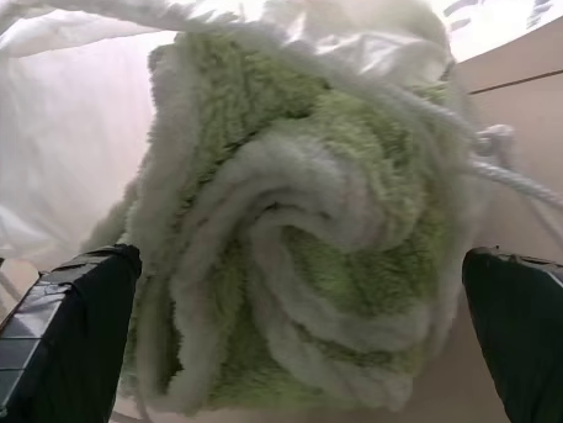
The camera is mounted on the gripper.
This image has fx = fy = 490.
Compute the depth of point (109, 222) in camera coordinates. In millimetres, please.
about 112 millimetres
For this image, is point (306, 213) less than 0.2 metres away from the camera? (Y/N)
Y
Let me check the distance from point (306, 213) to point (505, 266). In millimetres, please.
about 37 millimetres
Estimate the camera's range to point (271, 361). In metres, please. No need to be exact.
about 0.12 metres
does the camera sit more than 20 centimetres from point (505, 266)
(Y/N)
N
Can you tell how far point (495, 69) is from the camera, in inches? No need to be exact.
about 8 inches
